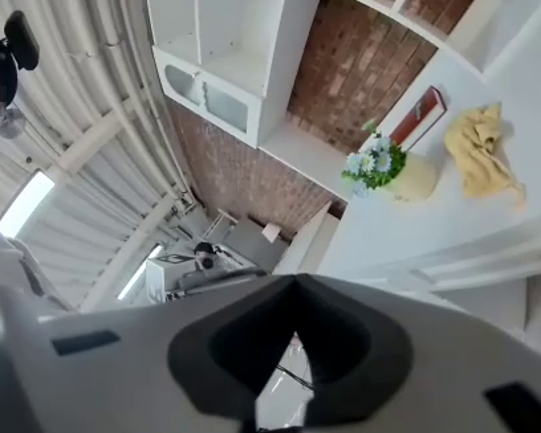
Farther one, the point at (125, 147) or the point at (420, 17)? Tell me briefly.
Looks like the point at (125, 147).
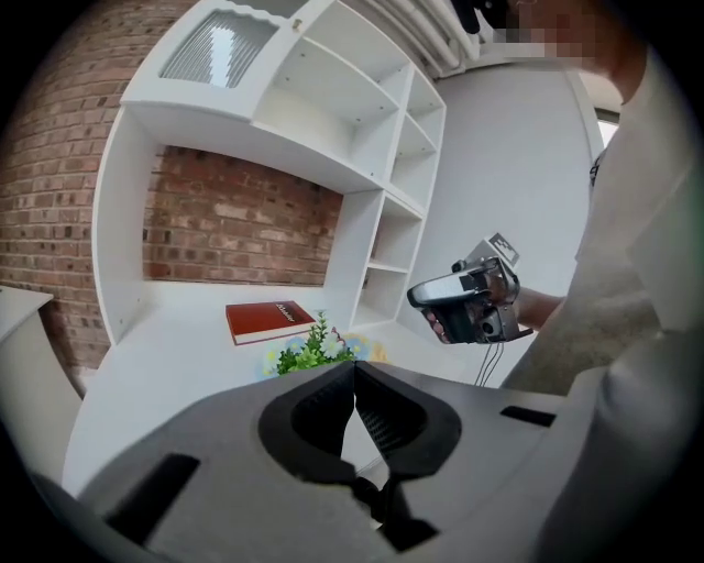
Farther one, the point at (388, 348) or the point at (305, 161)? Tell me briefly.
Looks like the point at (388, 348).
